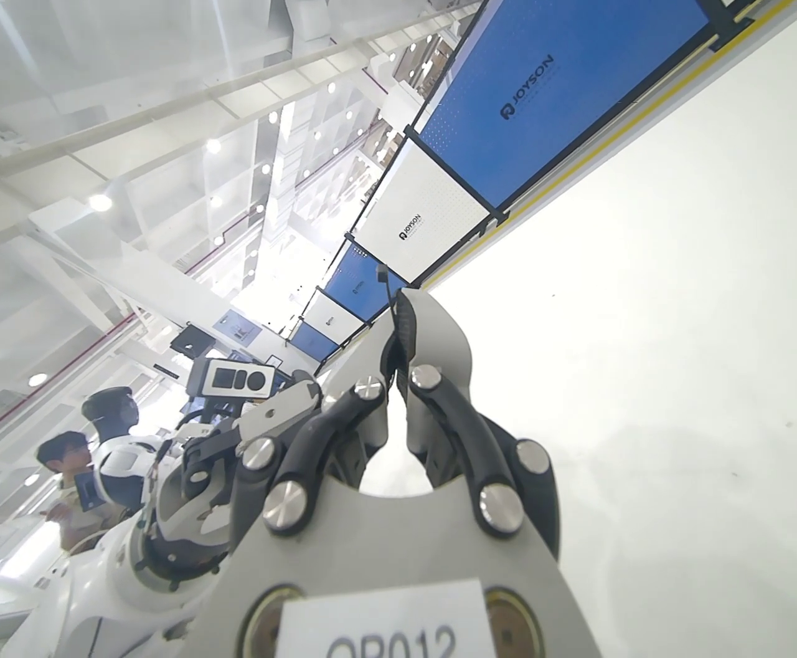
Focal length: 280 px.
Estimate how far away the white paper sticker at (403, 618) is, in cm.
4.6
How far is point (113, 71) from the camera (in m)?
2.604
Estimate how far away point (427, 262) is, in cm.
254.1
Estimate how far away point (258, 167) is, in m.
4.462
